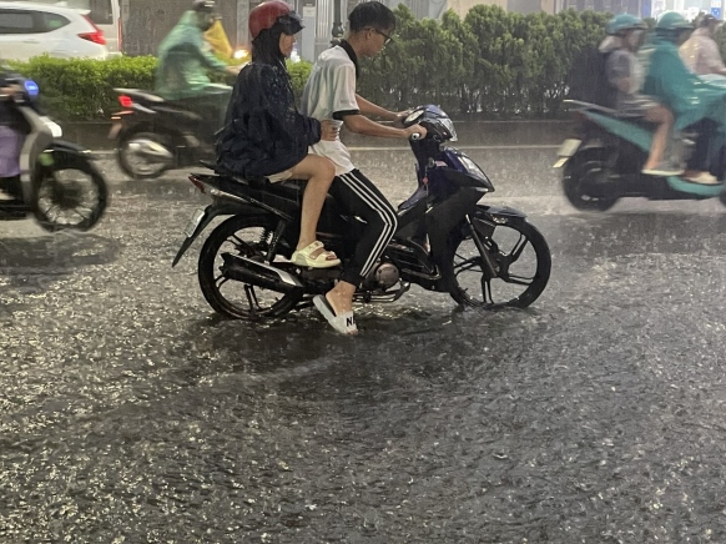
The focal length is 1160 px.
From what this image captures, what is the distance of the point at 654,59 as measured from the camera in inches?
376

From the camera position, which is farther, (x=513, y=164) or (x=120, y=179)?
(x=513, y=164)

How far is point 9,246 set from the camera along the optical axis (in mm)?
7458

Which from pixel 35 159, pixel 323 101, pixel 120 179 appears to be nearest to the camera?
pixel 323 101

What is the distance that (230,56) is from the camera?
458 inches

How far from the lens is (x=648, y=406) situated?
16.0ft

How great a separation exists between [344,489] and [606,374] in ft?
5.96

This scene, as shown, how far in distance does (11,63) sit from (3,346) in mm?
9976

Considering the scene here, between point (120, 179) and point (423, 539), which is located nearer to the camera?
point (423, 539)

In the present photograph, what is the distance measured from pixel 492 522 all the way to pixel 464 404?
3.64ft

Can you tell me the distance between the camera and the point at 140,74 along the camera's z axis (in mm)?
14591

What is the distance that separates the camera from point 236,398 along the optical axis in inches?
184

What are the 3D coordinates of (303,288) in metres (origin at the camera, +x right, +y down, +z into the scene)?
(-0.30, 0.08, 5.80)

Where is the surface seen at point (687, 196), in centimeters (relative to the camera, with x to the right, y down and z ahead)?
(258, -62, 966)

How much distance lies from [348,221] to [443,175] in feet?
1.94

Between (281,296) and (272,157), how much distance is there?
994 millimetres

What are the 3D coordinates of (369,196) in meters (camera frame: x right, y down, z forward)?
(0.03, -0.36, 5.60)

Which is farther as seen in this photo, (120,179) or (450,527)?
(120,179)

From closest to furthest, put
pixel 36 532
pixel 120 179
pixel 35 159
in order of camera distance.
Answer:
pixel 36 532 → pixel 35 159 → pixel 120 179

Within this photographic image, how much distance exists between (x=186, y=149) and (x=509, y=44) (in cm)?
796

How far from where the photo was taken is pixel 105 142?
1367 centimetres

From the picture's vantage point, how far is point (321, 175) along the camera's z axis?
5520mm

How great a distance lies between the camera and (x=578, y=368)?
5331 millimetres
